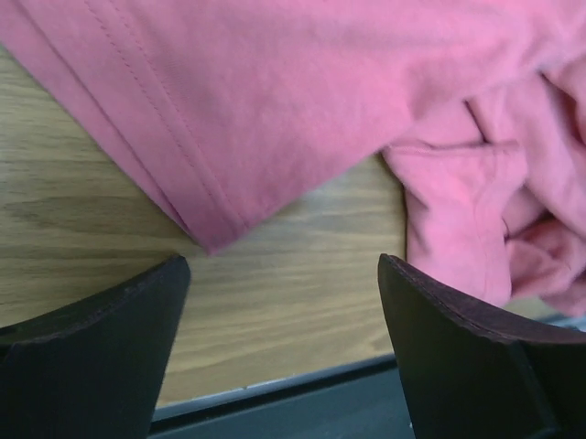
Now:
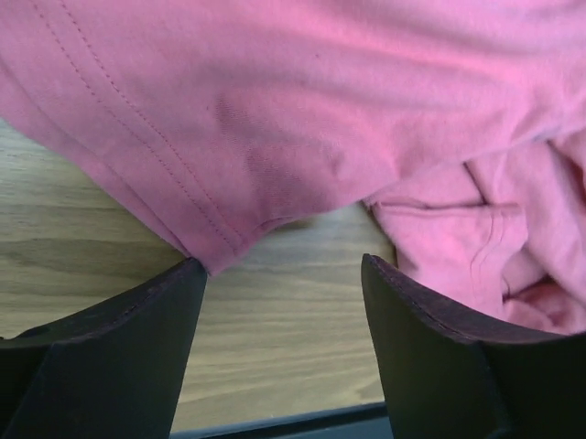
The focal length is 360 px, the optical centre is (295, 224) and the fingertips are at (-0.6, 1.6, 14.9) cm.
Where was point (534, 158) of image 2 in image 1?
[531, 92]
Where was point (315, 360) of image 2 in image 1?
[332, 314]
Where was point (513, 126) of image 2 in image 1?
[519, 56]
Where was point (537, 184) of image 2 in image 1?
[534, 119]
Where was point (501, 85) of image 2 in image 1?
[503, 14]
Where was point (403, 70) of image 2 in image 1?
[407, 5]
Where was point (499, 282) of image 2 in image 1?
[500, 223]
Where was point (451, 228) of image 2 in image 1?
[457, 167]
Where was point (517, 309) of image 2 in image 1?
[518, 249]
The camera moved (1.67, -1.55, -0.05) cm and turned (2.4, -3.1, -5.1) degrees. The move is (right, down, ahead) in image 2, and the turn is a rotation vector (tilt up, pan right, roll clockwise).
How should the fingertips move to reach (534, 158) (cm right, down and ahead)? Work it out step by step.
Same point in image 1: (531, 92)
Lens distortion: small
With the camera's turn undone = (531, 92) rotated by (-2.4, 3.1, 5.1) degrees = (567, 127)
Parallax in x = 567 - 534 = 33 px
Pixels from centre = 567 - 295 = 272 px
Depth = (focal length · move right - pixels from centre · move ahead) / parallax = (360 · 1.67 - 272 · (-0.05)) / 33 = (601.2 - (-13.6)) / 33 = 614.8 / 33 = 18.6 cm
Right of the camera ≈ 12.5 cm
Down from the camera ≈ -3.5 cm
From the fingertips = (right, down, depth) - fingertips = (12.5, -3.5, 18.6) - (-0.6, 1.6, 14.9) = (13.1, -5.1, 3.7) cm
Is that point where the fingertips would close? no
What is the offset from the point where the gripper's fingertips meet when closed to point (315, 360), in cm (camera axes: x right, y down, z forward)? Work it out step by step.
Same point in image 1: (332, 314)
Lens distortion: small
With the camera's turn undone = (332, 314) rotated by (-2.4, 3.1, 5.1) degrees = (343, 335)
Parallax in x = 343 - 315 = 28 px
Pixels from centre = 343 - 295 = 48 px
Depth = (focal length · move right - pixels from centre · move ahead) / parallax = (360 · 1.67 - 48 · (-0.05)) / 28 = (601.2 - (-2.4)) / 28 = 603.6 / 28 = 21.6 cm
Right of the camera = (x - centre x) · depth / focal length = (315 - 295) · 21.6 / 360 = 1.2 cm
Down from the camera = (y - centre y) · depth / focal length = (360 - 224) · 21.6 / 360 = 8.2 cm
From the fingertips = (right, down, depth) - fingertips = (1.2, 8.2, 21.6) - (-0.6, 1.6, 14.9) = (1.8, 6.6, 6.7) cm
Is that point where the fingertips would close? no
